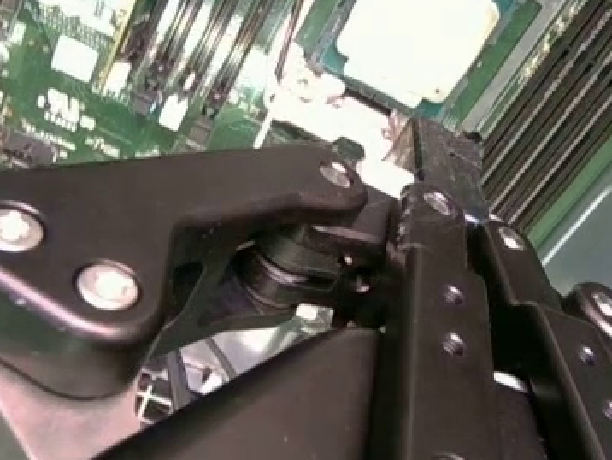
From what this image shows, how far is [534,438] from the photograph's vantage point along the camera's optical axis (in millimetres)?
85

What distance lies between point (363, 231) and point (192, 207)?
34mm

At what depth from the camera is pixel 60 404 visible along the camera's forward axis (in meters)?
0.070

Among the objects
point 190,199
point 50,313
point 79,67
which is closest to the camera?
point 50,313

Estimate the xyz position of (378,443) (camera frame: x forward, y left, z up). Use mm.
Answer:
(69, -7, -22)

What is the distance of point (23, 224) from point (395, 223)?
6.1cm

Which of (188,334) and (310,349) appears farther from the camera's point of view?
(188,334)

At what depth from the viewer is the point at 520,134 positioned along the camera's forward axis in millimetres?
236

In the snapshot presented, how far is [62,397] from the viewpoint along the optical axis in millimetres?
71

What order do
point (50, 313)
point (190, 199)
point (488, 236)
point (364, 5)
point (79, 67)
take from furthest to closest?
point (79, 67) → point (364, 5) → point (488, 236) → point (190, 199) → point (50, 313)

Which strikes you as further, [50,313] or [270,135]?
[270,135]

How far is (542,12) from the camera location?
211 mm

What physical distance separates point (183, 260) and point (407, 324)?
3.0 centimetres

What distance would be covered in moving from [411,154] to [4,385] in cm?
10.3

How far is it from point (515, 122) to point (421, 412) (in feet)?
0.599

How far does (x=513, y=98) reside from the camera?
0.229m

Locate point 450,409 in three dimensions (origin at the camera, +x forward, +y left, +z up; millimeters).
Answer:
(72, -16, -19)

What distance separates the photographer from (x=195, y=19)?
0.728 ft

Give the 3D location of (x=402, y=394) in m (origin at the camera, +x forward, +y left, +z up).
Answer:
(0.072, -0.010, -0.017)

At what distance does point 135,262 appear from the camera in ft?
0.250

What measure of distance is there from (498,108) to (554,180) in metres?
0.037

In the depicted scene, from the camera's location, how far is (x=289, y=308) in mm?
112

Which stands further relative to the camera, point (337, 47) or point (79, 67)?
point (79, 67)
